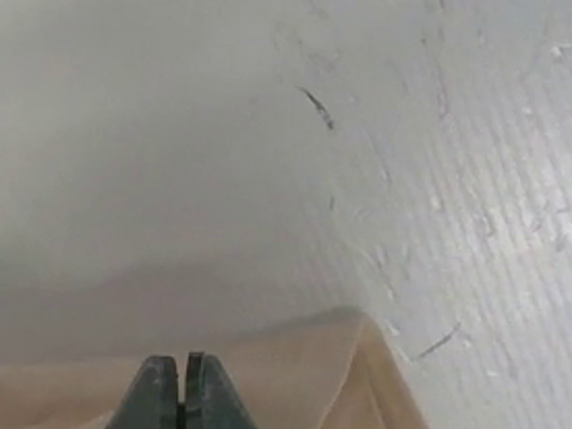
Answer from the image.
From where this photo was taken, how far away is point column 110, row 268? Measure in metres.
Approx. 0.242 metres

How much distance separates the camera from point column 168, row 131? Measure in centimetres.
Approx. 24.0 centimetres

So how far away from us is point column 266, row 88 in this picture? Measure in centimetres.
Approx. 23.8 centimetres

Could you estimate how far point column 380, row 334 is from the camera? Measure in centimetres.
Approx. 23.8 centimetres

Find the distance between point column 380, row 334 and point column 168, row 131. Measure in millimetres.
Approx. 78 millimetres

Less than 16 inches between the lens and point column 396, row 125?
Yes

